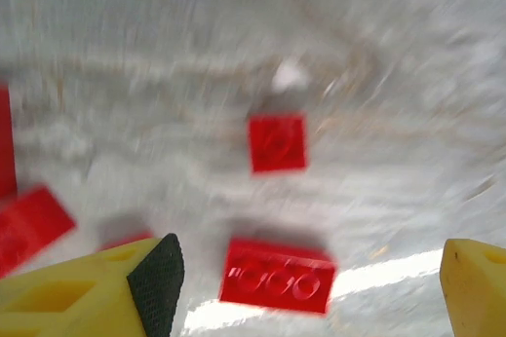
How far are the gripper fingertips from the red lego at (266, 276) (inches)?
Approximately 5.3 inches
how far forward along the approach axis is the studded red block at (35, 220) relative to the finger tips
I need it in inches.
Approximately 3.5 inches
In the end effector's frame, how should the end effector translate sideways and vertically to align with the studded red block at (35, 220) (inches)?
Left: 5.8 inches, then down: 2.6 inches
